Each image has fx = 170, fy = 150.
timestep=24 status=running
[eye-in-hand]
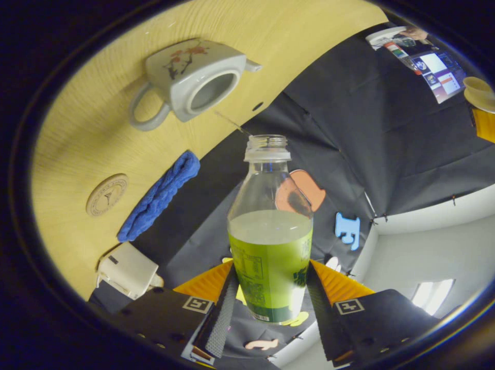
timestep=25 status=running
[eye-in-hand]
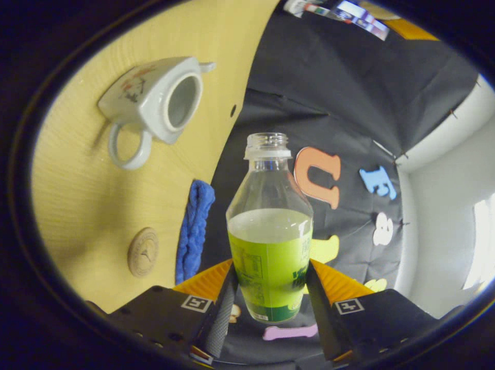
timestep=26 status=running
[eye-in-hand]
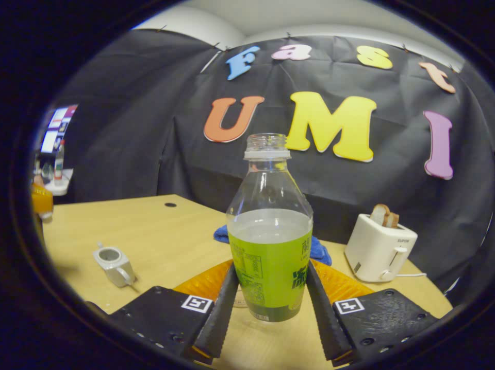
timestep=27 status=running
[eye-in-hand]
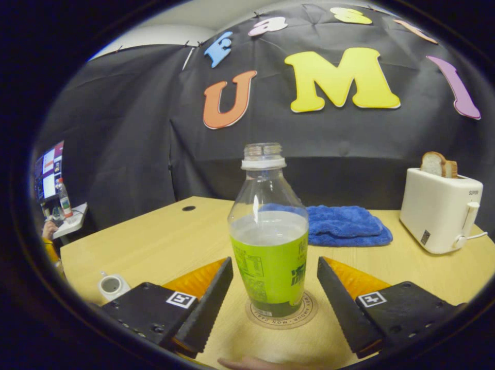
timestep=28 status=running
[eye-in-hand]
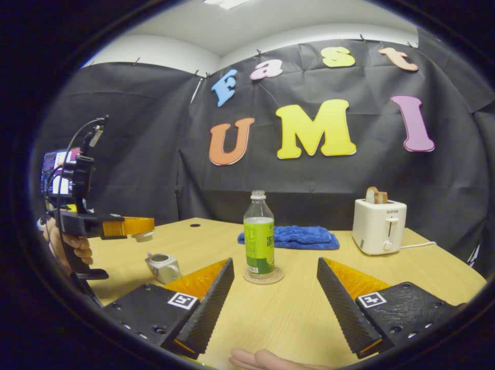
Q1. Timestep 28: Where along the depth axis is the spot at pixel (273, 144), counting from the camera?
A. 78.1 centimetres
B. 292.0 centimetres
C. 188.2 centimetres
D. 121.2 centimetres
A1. A

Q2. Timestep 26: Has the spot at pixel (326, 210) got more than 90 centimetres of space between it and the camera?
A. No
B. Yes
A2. A

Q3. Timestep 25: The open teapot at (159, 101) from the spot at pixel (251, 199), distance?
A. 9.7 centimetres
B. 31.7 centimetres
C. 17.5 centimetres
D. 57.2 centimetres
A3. A

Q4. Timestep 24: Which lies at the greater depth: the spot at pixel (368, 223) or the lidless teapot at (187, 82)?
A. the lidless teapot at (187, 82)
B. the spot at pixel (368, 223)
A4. B

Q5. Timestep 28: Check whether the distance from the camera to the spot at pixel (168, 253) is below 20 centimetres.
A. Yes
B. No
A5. B

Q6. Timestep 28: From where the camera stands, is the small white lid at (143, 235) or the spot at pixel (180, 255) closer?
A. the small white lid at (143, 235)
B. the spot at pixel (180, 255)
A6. A

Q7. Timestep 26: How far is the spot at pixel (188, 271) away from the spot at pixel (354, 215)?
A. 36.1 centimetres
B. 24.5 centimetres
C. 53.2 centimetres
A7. C

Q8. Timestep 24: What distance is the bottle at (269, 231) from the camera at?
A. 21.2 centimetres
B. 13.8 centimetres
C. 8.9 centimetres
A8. C

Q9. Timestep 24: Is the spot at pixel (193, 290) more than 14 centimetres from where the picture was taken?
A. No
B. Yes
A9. A

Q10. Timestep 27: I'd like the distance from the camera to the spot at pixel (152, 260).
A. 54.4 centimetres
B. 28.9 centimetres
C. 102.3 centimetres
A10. B

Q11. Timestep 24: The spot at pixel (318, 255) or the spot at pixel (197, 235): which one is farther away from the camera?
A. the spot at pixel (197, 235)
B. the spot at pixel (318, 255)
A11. B

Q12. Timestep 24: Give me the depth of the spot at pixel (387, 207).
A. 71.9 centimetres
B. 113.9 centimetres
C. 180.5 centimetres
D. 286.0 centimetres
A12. B

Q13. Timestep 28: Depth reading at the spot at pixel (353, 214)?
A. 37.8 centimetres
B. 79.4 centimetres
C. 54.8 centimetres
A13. C

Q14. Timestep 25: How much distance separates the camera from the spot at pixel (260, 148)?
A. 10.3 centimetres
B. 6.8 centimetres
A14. A

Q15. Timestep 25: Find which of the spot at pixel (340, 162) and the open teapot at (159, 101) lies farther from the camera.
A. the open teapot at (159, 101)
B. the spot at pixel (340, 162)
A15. B

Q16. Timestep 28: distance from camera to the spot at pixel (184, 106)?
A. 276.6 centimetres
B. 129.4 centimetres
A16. B

